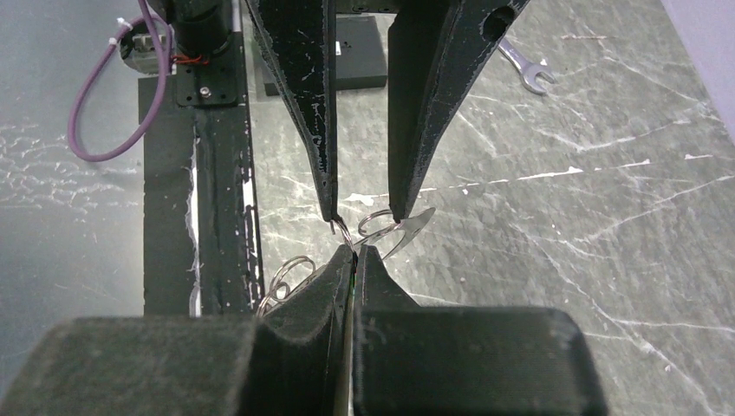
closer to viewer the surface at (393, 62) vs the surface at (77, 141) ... the surface at (393, 62)
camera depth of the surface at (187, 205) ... 0.420 meters
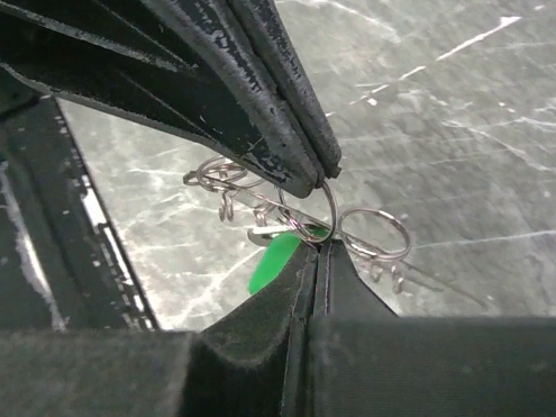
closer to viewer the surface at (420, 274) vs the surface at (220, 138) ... the surface at (220, 138)
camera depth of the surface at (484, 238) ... 0.404 meters
